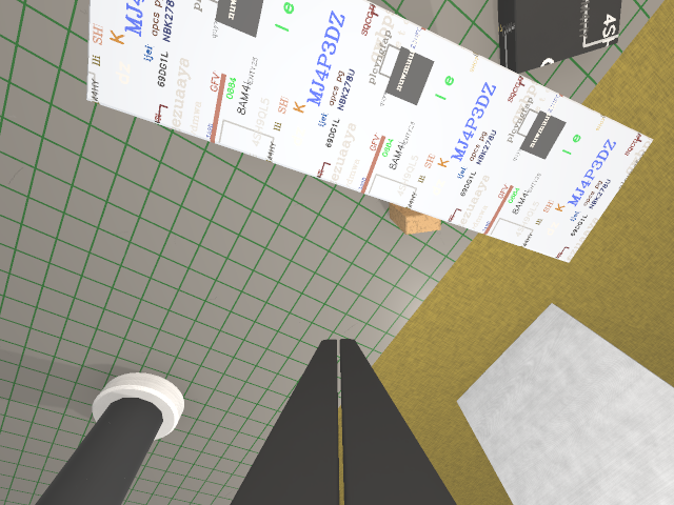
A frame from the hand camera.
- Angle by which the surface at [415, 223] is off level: 0°
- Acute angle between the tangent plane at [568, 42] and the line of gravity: 90°
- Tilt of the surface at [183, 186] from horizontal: 0°
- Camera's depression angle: 67°
